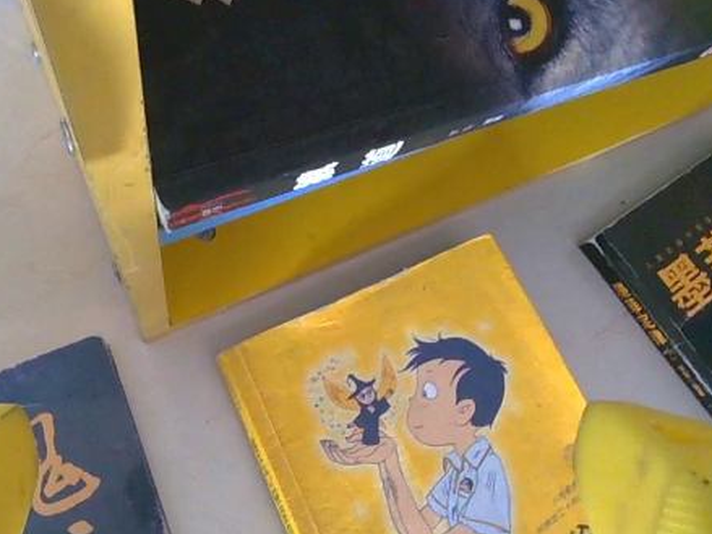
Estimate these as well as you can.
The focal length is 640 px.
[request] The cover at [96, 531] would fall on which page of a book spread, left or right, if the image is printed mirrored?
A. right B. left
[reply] A
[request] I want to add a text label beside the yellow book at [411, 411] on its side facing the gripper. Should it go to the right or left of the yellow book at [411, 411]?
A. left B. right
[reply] A
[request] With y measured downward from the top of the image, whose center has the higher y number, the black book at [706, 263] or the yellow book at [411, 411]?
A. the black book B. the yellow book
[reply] B
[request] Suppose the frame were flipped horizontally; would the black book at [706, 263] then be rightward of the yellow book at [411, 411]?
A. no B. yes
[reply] A
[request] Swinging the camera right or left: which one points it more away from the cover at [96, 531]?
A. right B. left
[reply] A
